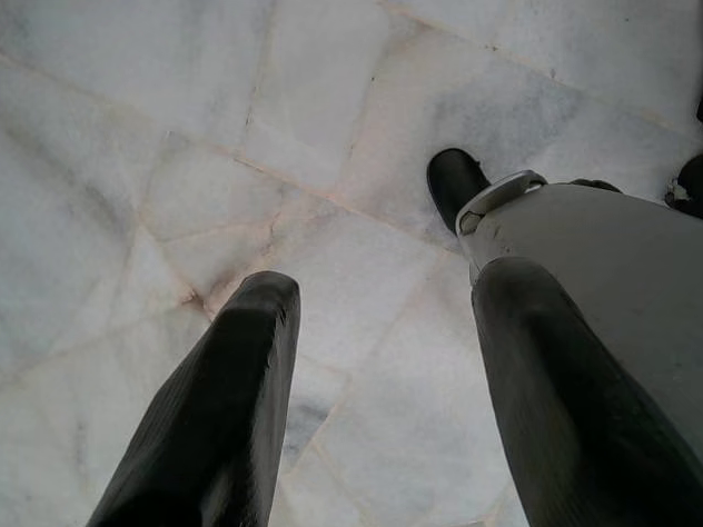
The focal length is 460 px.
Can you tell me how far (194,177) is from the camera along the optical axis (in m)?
0.640

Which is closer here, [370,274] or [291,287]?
[291,287]

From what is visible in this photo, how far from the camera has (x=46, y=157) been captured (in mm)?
662

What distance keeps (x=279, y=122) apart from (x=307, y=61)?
8.6 centimetres

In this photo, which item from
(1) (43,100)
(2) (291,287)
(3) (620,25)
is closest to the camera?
(2) (291,287)

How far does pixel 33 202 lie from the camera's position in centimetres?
68.2

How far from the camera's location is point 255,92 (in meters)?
0.606

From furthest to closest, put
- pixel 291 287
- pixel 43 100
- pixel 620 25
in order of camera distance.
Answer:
pixel 43 100 > pixel 620 25 > pixel 291 287

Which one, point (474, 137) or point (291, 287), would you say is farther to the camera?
point (474, 137)

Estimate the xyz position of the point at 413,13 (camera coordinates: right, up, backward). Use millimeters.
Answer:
(77, 313, -566)

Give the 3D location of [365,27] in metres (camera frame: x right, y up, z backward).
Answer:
(0.018, 0.300, -0.575)

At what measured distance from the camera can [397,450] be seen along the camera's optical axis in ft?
2.258

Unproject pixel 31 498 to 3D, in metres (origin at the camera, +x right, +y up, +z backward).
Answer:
(-0.573, -0.422, -0.817)

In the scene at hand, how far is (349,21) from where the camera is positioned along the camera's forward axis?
57.5cm

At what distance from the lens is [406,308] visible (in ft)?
2.116

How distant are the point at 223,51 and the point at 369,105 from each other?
0.678ft

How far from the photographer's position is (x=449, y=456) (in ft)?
2.228

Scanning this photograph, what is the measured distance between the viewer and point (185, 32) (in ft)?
1.966

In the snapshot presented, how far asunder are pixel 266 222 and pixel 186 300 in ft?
0.573

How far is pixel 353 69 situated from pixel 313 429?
524 millimetres

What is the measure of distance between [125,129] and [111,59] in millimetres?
92

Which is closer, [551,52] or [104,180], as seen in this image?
[551,52]

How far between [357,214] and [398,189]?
0.213 feet
